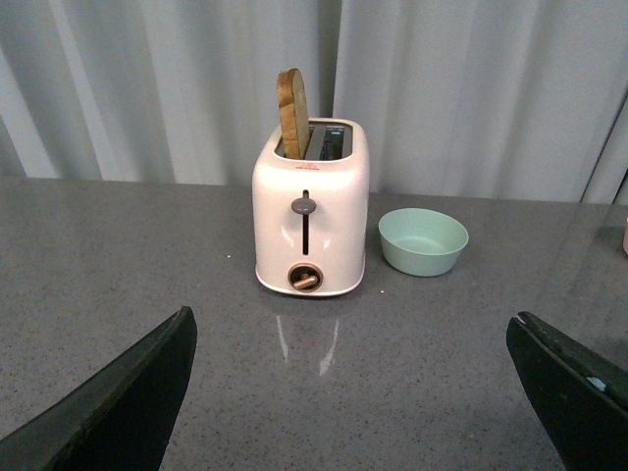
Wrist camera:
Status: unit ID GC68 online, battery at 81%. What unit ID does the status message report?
Unit ID GC68

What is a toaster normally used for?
It is used to brown and heat slices of bread.

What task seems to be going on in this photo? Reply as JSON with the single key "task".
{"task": "making toast"}

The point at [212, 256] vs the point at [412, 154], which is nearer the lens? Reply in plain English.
The point at [212, 256] is closer to the camera.

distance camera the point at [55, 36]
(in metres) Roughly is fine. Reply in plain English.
0.62 metres, roughly.

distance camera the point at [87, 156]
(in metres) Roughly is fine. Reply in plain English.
Approximately 0.75 metres.

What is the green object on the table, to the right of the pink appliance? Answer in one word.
Bowl

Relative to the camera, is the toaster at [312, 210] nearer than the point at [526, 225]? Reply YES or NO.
YES

